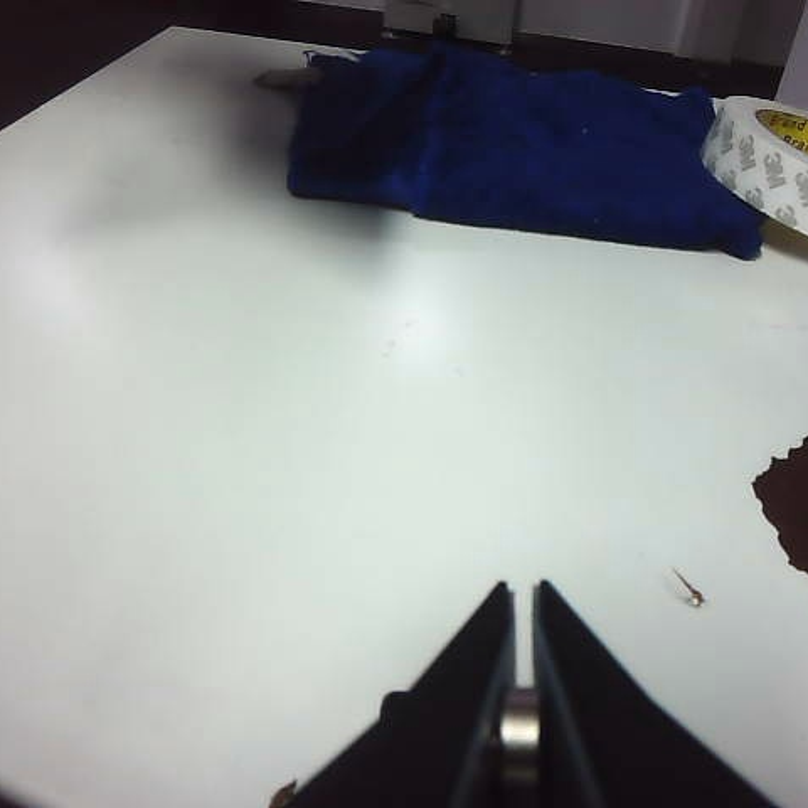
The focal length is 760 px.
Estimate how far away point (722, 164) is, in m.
0.34
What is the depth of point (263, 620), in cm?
16.6
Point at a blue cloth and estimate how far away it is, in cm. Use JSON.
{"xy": [445, 133], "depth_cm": 35.2}
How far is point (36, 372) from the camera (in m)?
0.22
